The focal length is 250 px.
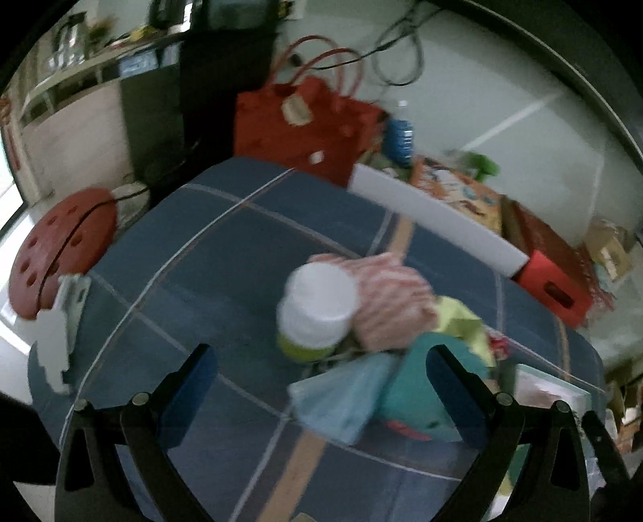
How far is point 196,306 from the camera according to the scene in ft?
0.797

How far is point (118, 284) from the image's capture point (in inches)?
9.07

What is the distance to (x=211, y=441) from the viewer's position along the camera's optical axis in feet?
0.554

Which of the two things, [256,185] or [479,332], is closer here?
[479,332]

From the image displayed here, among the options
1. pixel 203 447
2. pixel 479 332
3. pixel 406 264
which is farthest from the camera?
pixel 406 264

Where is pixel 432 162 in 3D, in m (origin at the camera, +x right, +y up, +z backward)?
(0.268, 0.270, -0.501)

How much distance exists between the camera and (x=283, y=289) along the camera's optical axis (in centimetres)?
27.8

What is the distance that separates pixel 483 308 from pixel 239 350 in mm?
344

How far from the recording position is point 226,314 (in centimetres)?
24.6

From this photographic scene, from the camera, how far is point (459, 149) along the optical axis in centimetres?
55.5

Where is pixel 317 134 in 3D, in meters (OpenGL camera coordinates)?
(-0.005, 0.275, -0.425)

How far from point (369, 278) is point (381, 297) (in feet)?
0.087

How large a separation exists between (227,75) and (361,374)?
1.992ft

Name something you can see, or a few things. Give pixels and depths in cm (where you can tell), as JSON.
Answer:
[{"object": "white-capped bottle", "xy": [316, 312], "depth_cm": 16.4}, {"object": "yellow-green cloth", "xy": [462, 321], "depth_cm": 26.6}, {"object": "light blue pack", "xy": [342, 397], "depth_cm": 18.8}, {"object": "red stool", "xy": [60, 249]}, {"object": "red bag", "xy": [297, 121], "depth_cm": 41.9}, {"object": "long white box", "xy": [434, 217], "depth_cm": 42.1}]

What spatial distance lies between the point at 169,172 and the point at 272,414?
23.98 inches

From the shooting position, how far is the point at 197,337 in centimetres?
22.4

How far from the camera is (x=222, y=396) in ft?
0.647

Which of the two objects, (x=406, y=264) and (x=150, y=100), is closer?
(x=406, y=264)
